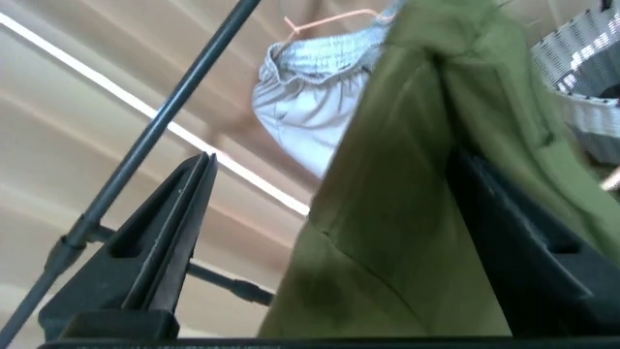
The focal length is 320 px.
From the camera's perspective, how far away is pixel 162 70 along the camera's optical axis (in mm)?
587

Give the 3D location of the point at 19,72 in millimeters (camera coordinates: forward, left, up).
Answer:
(485, 442, 160)

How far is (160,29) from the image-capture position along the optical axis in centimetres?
56.3

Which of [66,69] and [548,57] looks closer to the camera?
[66,69]

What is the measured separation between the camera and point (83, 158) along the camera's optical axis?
588 millimetres

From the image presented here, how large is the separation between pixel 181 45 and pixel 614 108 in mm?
884

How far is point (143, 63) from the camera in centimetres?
56.4

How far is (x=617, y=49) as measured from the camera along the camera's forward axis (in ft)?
2.693

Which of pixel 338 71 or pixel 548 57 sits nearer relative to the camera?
pixel 338 71

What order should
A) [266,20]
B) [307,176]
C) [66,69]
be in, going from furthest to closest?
1. [307,176]
2. [266,20]
3. [66,69]

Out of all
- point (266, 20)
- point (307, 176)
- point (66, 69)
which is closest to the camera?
point (66, 69)

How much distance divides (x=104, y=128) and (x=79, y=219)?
0.203 meters

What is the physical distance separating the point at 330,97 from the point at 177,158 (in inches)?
13.12

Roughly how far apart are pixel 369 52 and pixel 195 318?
73.2cm

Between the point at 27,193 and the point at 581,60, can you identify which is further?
the point at 581,60

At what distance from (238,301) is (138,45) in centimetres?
68.2

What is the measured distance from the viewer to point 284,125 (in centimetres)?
67.3

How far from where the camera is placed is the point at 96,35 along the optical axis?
0.514m

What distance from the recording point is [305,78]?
538mm

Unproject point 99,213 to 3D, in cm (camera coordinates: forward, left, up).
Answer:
(44.7, 29.5, -5.4)

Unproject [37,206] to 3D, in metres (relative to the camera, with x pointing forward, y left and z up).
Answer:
(0.557, 0.477, -0.055)

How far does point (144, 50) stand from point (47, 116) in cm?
20.1

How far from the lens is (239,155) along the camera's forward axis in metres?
0.674
